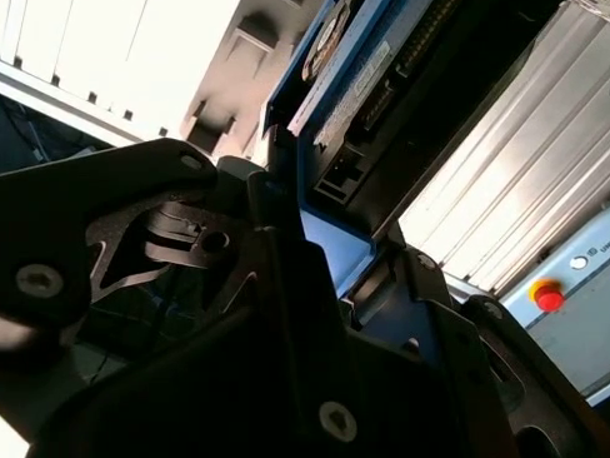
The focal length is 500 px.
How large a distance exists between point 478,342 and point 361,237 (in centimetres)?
4.2

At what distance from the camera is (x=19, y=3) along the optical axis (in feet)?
1.478

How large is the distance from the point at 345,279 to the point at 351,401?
0.065 meters

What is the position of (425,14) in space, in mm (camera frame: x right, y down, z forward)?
(27, -49, 112)

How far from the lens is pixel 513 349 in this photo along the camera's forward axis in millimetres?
116

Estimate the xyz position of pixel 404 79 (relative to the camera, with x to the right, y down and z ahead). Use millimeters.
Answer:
(23, -35, 117)

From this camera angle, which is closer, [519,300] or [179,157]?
[179,157]

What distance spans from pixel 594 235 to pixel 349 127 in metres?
0.506

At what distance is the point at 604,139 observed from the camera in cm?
51.3

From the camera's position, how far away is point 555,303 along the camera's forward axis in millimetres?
561

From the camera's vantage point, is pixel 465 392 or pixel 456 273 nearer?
pixel 465 392

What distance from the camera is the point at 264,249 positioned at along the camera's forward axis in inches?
3.73

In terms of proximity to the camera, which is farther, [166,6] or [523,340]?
[166,6]

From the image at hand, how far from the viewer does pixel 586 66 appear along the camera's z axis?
47.4cm

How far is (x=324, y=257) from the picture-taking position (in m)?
0.099

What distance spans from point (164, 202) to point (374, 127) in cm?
5.5

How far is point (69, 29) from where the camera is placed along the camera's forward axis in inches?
18.26
